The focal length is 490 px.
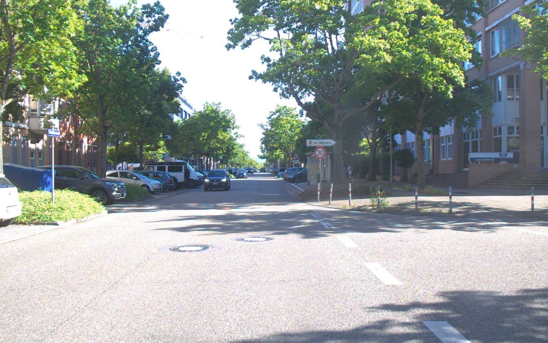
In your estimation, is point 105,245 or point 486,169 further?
point 486,169

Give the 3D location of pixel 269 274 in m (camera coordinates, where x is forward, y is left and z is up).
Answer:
(6.85, 0.06, -1.38)

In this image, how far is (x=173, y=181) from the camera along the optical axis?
34567 mm

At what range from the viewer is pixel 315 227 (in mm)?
12476

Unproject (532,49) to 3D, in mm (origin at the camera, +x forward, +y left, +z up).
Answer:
(17053, -9126, 4090)

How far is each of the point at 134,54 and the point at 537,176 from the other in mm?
22942

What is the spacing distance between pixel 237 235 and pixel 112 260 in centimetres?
331

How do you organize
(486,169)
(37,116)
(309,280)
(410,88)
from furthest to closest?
(37,116) → (486,169) → (410,88) → (309,280)

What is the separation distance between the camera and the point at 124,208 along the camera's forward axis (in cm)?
2020

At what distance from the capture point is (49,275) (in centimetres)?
712

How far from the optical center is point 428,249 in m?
8.84

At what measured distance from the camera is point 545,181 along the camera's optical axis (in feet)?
88.3

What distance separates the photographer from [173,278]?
675 cm

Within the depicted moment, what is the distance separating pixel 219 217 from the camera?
15.2 m

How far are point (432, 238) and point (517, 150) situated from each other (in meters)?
27.9

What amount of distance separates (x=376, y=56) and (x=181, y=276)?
48.9 feet

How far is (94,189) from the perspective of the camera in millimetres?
21321

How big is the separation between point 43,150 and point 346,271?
3901 cm

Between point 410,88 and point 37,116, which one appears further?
point 37,116

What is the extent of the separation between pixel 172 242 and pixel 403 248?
457 centimetres

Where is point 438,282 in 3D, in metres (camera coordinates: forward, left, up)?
(6.30, -2.13, -1.37)

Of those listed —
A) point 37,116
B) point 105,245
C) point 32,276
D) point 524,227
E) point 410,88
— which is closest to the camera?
point 32,276

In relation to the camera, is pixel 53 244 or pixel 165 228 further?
pixel 165 228
